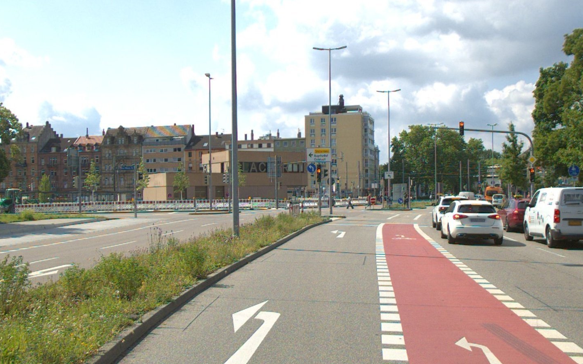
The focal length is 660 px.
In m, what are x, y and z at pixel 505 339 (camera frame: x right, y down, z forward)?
(2.38, 1.67, 7.30)

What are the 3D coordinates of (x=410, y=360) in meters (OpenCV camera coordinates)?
(1.15, 1.63, 6.29)

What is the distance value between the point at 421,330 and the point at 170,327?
2.98m

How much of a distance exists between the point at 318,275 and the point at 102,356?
766 centimetres

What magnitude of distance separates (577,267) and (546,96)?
2476 inches

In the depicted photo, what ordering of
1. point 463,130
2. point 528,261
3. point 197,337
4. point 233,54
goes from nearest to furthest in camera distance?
point 197,337, point 528,261, point 233,54, point 463,130

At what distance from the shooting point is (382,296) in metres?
10.3

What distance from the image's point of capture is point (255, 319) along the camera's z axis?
8.24 m

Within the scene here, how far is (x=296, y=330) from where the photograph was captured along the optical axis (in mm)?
7698

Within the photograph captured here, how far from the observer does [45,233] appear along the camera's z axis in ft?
99.6

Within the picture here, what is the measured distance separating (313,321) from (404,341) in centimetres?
144

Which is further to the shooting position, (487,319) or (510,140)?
(510,140)

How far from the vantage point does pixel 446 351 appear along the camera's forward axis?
6.65m

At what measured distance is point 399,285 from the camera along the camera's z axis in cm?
1167

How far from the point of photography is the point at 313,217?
34.8 m

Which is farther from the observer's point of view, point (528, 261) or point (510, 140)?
point (510, 140)

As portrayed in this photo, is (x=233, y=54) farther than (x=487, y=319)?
Yes

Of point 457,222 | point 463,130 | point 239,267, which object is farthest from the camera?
point 463,130

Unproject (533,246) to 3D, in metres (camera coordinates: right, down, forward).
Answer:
(7.73, 1.97, 21.03)

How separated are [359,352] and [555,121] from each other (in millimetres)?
75355

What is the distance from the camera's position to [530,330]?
777cm

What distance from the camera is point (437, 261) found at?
16.0 metres

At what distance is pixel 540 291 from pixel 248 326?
5.77 meters
